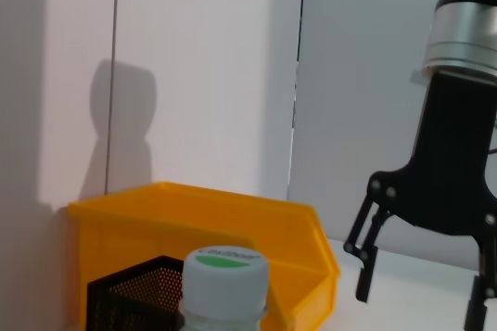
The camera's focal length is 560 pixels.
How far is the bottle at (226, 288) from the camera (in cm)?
20.7
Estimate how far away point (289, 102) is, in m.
0.925
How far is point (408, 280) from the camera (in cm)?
74.2
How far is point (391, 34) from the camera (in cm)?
86.8
